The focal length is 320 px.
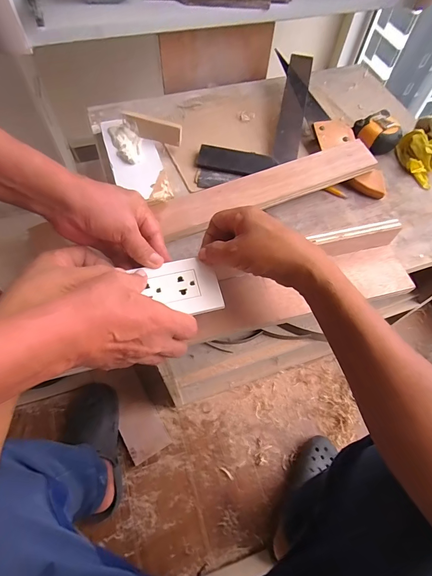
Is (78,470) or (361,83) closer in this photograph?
(78,470)

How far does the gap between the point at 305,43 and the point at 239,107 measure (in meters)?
0.716

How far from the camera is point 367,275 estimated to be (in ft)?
1.412

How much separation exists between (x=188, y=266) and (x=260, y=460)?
602 millimetres

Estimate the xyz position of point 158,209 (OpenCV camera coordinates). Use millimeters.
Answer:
(-84, -115, 468)

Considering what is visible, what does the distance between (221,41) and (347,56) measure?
29.55 inches

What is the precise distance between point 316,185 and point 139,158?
285 mm

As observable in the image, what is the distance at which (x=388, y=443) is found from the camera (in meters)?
0.297

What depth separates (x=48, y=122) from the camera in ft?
2.931

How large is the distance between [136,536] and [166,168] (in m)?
0.753

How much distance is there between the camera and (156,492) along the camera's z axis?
726 millimetres

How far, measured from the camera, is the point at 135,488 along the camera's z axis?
727 millimetres

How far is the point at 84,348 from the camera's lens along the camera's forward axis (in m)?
0.254

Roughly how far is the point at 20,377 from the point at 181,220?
0.301 meters

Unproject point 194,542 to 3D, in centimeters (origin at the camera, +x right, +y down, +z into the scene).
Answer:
(-4.7, 54.6, 68.4)

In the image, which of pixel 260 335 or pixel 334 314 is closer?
pixel 334 314

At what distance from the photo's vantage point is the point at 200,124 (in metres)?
0.585

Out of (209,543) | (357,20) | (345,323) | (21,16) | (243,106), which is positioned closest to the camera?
(345,323)

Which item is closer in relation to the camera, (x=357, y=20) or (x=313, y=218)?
(x=313, y=218)

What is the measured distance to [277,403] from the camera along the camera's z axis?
829 mm

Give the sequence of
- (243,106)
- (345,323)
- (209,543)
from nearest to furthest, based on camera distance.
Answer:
(345,323) < (243,106) < (209,543)

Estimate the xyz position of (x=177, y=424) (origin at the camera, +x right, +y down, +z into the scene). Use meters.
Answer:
(-0.095, 0.340, 0.793)

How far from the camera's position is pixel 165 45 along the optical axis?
0.598 meters
